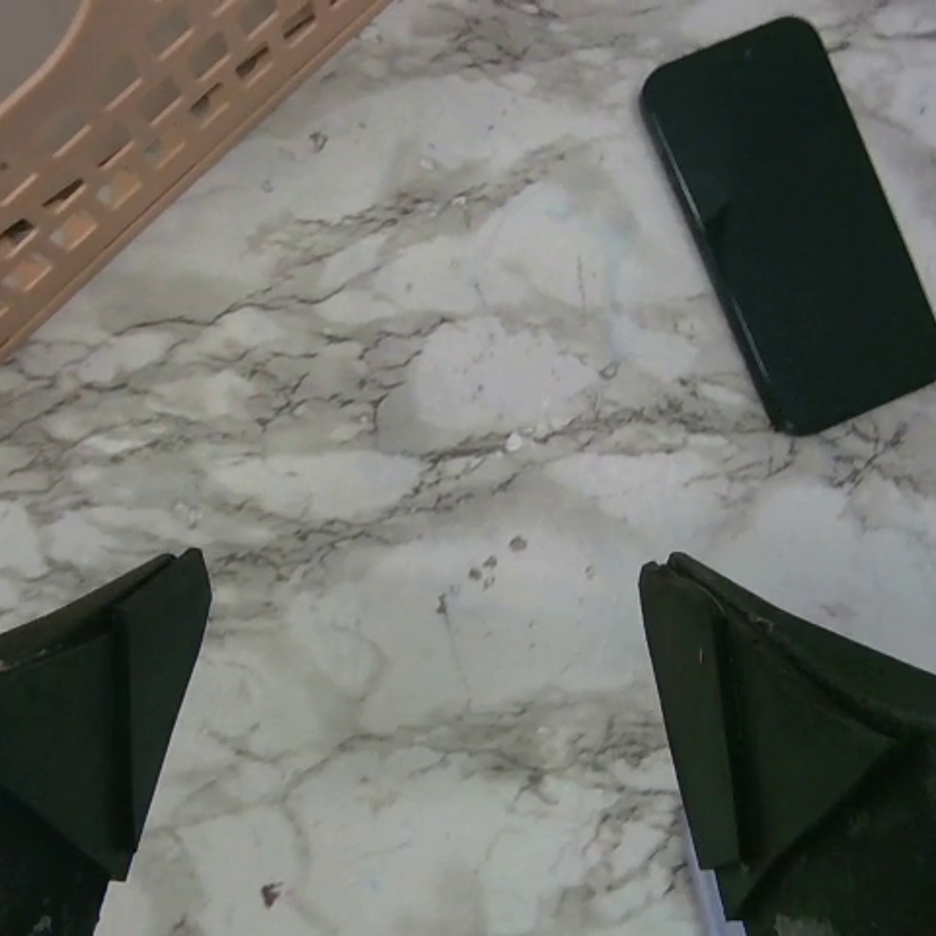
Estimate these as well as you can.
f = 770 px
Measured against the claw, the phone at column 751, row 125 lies right.
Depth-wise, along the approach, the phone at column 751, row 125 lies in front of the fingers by 196 mm.
